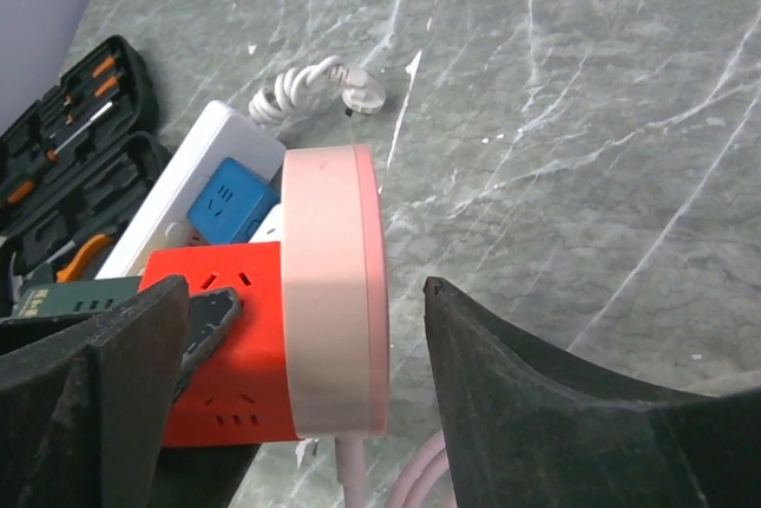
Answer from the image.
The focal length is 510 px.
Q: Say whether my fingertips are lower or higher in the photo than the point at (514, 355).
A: higher
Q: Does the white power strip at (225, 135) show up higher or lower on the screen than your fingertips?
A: higher
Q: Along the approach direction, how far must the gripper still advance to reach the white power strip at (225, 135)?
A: roughly 21.6 cm
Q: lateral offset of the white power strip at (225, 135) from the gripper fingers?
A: 6.9 cm left
